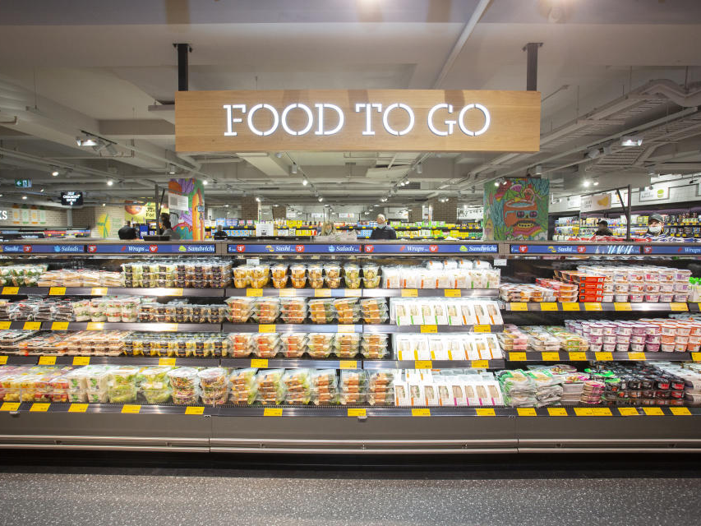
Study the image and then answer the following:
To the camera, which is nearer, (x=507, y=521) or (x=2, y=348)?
(x=507, y=521)

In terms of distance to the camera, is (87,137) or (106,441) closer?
(106,441)

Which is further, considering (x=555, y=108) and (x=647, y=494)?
(x=555, y=108)

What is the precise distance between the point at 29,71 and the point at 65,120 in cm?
160

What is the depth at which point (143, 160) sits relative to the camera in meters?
10.5

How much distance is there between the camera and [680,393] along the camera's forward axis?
297 cm

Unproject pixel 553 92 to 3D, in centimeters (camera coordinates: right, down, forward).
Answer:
(341, -287, 605)

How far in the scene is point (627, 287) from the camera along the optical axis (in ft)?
10.3

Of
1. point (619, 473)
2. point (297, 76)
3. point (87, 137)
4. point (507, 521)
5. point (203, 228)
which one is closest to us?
point (507, 521)

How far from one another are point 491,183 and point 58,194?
20.2 m

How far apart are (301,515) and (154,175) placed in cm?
1368

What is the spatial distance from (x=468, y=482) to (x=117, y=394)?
2971 mm

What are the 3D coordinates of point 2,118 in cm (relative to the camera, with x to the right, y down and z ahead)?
(-544, -225, 558)

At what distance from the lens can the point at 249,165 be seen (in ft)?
40.6

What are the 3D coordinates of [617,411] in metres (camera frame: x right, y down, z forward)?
(2.14, 1.19, 2.89)

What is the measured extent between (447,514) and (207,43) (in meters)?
4.28

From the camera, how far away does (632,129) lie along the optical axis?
6747 millimetres

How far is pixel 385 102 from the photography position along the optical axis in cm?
264

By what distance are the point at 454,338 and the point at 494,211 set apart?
312 inches

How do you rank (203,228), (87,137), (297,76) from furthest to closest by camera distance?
(203,228) > (87,137) > (297,76)

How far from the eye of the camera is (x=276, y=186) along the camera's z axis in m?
15.8

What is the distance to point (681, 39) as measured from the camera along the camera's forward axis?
10.4 ft

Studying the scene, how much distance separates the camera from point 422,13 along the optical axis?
2979mm
